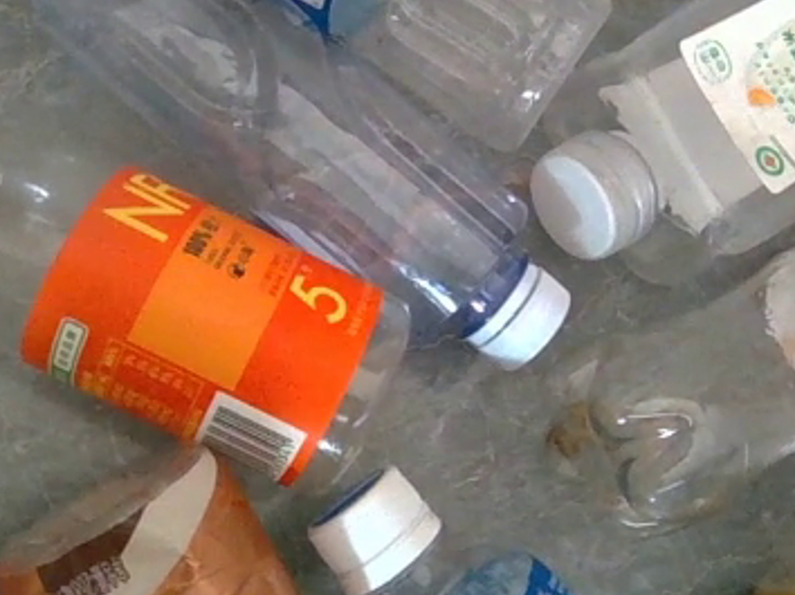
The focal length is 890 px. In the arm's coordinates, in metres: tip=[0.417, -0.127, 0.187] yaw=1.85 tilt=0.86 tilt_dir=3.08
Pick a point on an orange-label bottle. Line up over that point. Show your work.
Orange-label bottle: pixel (176, 310)
Going straight down, the gripper lands at: (203, 545)
Offset right in the picture ~ -0.009 m
Offset up in the picture ~ 0.052 m
Picture right, in the arm's axes = (cos(yaw), sin(yaw)) = (cos(1.85), sin(1.85)) = (-0.276, 0.961)
Picture up, in the arm's axes = (-sin(yaw), cos(yaw)) = (-0.961, -0.276)
Move = offset right * picture right + offset up * picture up = -0.009 * (-0.276, 0.961) + 0.052 * (-0.961, -0.276) = (-0.047, -0.023) m
Target = tip + move = (0.417, -0.127) + (-0.047, -0.023) = (0.370, -0.150) m
Distance to move = sqrt((-0.047)**2 + (-0.023)**2) = 0.052 m
Lined up before moving (within 0.02 m)? 0.052 >= 0.02, so no
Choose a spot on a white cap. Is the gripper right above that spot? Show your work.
White cap: pixel (380, 528)
Going straight down, the gripper lands at: (203, 545)
Offset right in the picture ~ 0.048 m
Offset up in the picture ~ 0.004 m
Picture right, in the arm's axes = (cos(yaw), sin(yaw)) = (cos(1.85), sin(1.85)) = (-0.276, 0.961)
Picture up, in the arm's axes = (-sin(yaw), cos(yaw)) = (-0.961, -0.276)
Move = offset right * picture right + offset up * picture up = 0.048 * (-0.276, 0.961) + 0.004 * (-0.961, -0.276) = (-0.017, 0.045) m
Target = tip + move = (0.417, -0.127) + (-0.017, 0.045) = (0.400, -0.082) m
Distance to move = sqrt((-0.017)**2 + 0.045**2) = 0.048 m
Lined up (within 0.02 m)? 0.048 >= 0.02, so no
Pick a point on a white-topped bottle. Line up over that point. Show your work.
White-topped bottle: pixel (706, 135)
Going straight down, the gripper lands at: (203, 545)
Offset right in the picture ~ 0.158 m
Offset up in the picture ~ 0.125 m
Picture right, in the arm's axes = (cos(yaw), sin(yaw)) = (cos(1.85), sin(1.85)) = (-0.276, 0.961)
Picture up, in the arm's axes = (-sin(yaw), cos(yaw)) = (-0.961, -0.276)
Move = offset right * picture right + offset up * picture up = 0.158 * (-0.276, 0.961) + 0.125 * (-0.961, -0.276) = (-0.164, 0.117) m
Target = tip + move = (0.417, -0.127) + (-0.164, 0.117) = (0.253, -0.010) m
Distance to move = sqrt((-0.164)**2 + 0.117**2) = 0.201 m
Lined up before moving (within 0.02 m)? 0.201 >= 0.02, so no
